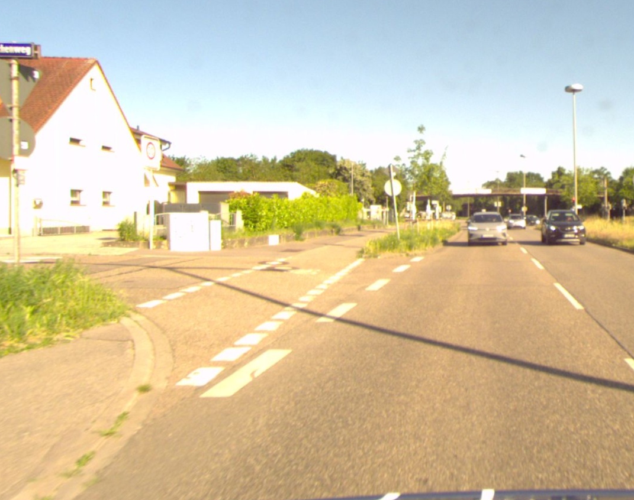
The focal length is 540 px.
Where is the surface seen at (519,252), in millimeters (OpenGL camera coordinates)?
(7606, -135, -19132)

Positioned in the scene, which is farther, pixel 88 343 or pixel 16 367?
pixel 88 343

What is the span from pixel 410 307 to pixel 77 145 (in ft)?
70.0

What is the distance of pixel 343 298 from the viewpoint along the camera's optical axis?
10.4m

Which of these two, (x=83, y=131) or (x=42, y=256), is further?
(x=83, y=131)

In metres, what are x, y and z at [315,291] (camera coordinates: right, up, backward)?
(0.13, -0.81, -11.31)

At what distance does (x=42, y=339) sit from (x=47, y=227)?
18898 mm

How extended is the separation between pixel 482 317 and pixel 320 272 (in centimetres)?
653

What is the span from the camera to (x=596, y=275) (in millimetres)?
11750

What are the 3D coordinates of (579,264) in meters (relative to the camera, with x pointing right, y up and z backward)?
(7.49, -0.48, -14.12)

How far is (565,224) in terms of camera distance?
23417mm

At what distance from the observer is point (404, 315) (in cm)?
859

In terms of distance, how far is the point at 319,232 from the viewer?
29383 mm

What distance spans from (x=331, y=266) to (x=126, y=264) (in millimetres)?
4942

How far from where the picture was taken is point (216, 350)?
7.11m

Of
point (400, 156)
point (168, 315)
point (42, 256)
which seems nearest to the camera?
point (168, 315)

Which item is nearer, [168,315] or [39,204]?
[168,315]

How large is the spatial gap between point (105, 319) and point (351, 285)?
4.88 meters

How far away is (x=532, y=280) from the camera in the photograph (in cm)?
1142

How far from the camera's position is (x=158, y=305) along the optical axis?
9.99m

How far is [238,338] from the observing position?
25.2ft

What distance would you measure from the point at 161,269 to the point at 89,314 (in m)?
6.44

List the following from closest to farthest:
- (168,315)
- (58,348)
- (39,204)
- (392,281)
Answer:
(58,348), (168,315), (392,281), (39,204)
